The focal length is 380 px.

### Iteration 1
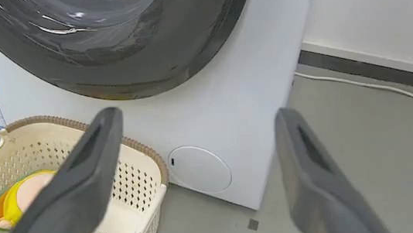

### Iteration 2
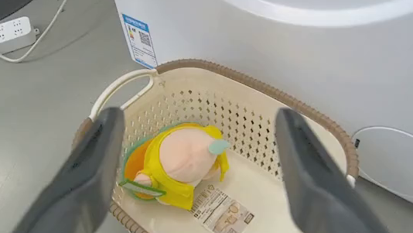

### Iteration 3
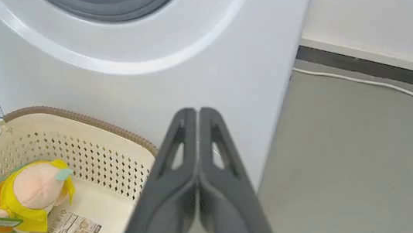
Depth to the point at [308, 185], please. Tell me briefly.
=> About 761 millimetres from the camera.
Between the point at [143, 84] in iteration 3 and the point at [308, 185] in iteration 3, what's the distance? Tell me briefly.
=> roughly 393 millimetres
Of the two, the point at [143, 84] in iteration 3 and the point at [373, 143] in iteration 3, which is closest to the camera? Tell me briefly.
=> the point at [143, 84] in iteration 3
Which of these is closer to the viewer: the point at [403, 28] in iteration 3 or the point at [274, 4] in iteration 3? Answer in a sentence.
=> The point at [274, 4] in iteration 3 is in front.
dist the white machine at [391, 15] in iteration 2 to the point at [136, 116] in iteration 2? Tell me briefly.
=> Close to 337 millimetres.
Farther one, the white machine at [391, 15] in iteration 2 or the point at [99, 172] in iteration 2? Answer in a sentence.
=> The white machine at [391, 15] in iteration 2 is the farther one.
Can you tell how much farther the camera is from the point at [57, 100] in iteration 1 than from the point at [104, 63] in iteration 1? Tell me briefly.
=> Estimated 146 millimetres.
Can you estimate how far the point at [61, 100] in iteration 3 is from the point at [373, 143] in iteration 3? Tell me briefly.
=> Just about 664 millimetres.
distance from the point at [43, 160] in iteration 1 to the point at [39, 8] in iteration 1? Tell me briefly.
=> Around 277 millimetres, point to point.
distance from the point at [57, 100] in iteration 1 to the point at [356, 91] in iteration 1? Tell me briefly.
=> Around 744 millimetres, point to point.
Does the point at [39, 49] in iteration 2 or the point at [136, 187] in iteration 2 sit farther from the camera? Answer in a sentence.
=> The more distant is the point at [39, 49] in iteration 2.
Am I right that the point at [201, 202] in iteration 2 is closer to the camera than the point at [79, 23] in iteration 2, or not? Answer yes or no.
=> yes
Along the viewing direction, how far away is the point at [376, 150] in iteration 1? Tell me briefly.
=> Roughly 848 millimetres.
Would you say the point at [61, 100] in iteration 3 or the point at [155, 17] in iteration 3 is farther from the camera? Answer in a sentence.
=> That would be the point at [61, 100] in iteration 3.
